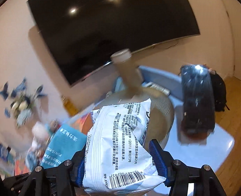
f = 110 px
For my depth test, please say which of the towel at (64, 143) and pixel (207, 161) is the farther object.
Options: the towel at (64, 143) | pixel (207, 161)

pixel (207, 161)

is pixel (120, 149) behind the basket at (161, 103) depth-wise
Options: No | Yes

No

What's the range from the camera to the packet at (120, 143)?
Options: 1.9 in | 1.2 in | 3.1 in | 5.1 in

3.1 in

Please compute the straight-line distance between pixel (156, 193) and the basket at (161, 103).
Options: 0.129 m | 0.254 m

0.254 m

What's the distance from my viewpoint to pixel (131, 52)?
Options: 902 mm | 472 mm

472 mm

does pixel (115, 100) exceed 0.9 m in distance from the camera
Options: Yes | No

No

